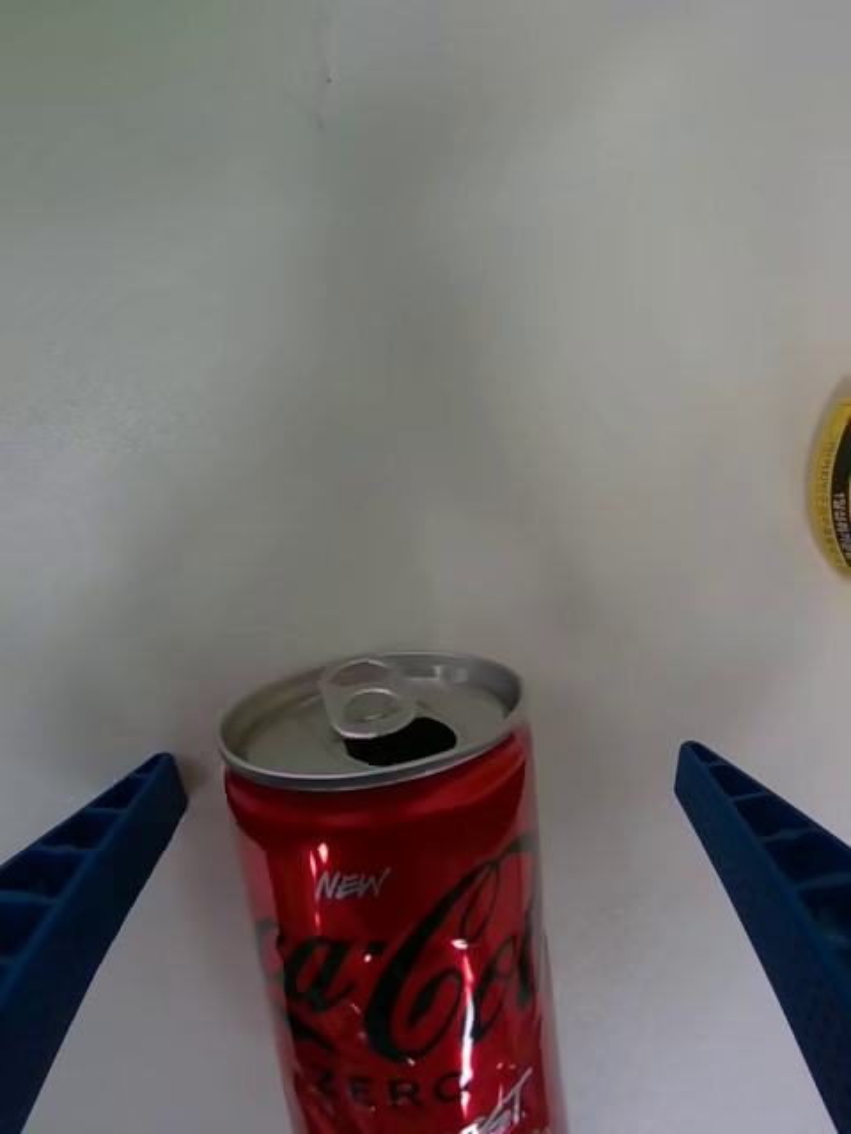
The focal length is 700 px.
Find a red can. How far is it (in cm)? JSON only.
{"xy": [401, 886], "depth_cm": 9.6}
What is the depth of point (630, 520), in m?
0.155
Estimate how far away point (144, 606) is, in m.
0.131
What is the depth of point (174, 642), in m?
0.134
